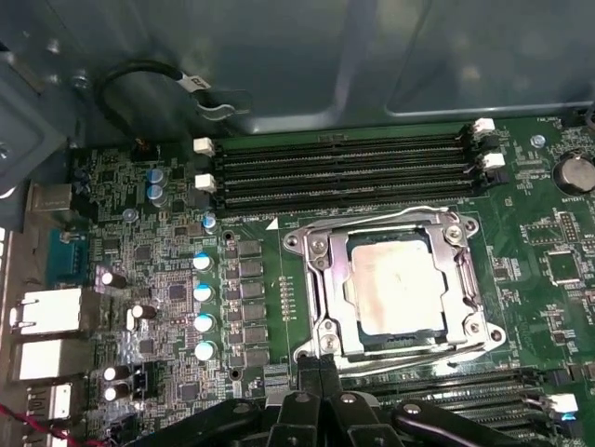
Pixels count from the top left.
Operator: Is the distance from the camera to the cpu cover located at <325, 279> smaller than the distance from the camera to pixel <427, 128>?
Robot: Yes.
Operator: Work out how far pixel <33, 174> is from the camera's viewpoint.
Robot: 164 millimeters.
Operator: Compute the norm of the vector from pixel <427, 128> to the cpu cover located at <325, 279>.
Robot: 104 millimeters.
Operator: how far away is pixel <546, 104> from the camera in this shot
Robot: 208 millimeters.
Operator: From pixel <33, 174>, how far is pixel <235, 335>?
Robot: 117 millimeters.
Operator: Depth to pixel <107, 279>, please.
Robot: 168 millimeters.
